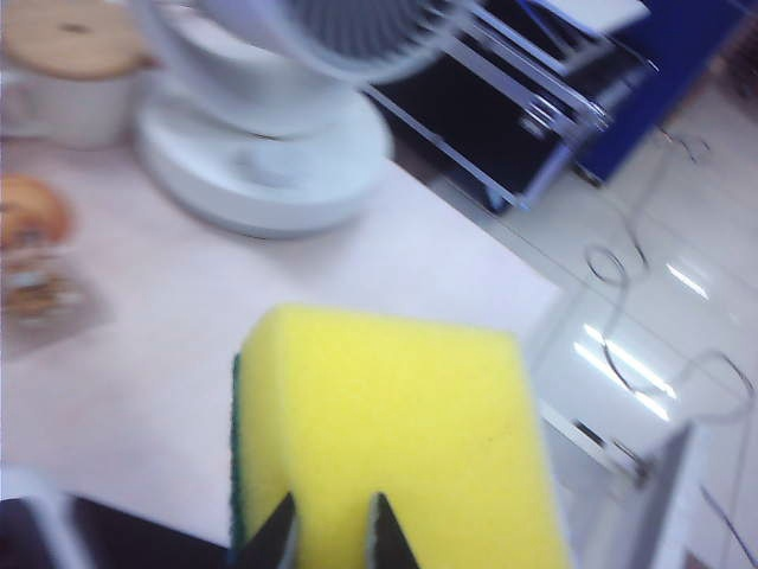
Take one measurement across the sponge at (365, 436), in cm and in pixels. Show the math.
Real span ~ 7.1 cm
Edges: (231, 436), (540, 436)
Span in the image = 540 - 231 = 309 px
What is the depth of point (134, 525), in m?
0.28
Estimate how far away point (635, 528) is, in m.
0.47
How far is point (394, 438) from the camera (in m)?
0.11
